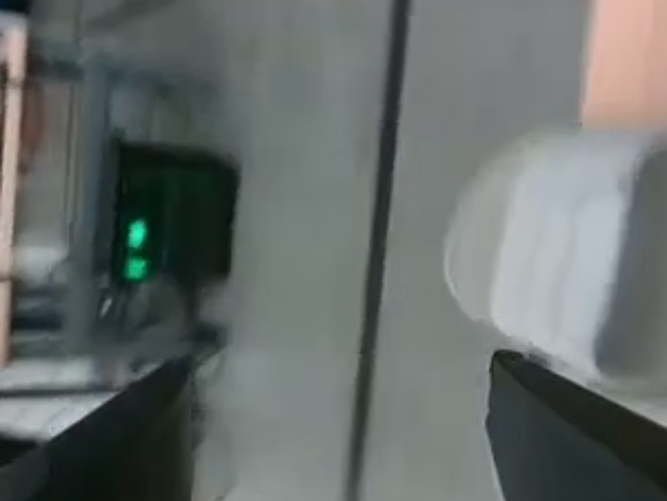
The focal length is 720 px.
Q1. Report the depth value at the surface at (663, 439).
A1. Estimated at 8 cm.

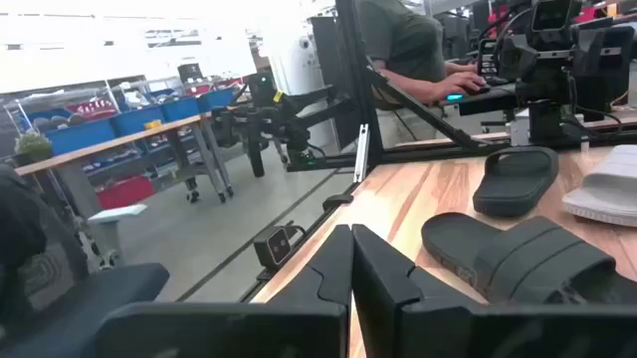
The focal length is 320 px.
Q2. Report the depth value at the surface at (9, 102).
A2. Estimated at 308 cm.

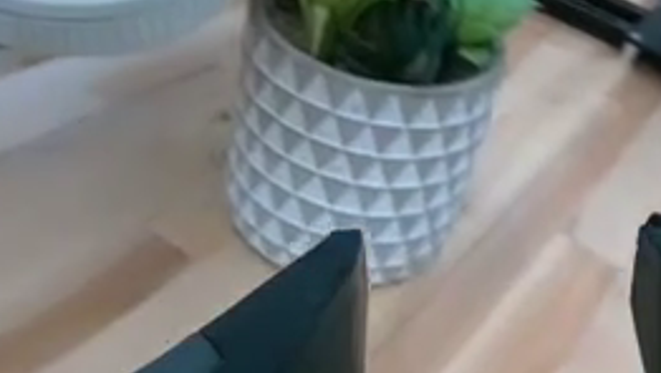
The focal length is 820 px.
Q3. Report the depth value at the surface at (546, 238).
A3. Estimated at 50 cm.

